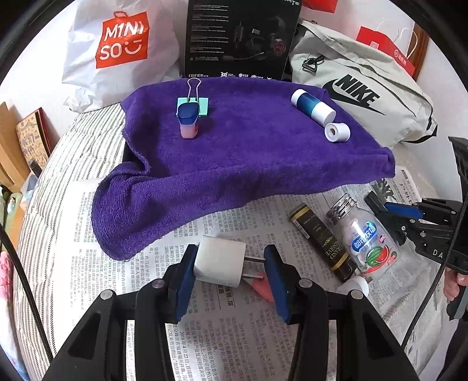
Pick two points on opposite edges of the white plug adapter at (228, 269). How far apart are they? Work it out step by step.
True span ≈ 2.9 cm
Edge pixels: (225, 286), (234, 240)
Span in the image = sqrt((234 - 225)^2 + (286 - 240)^2) = 47 px
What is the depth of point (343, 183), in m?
0.18
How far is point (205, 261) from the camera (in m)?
0.10
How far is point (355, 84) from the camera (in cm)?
23.5
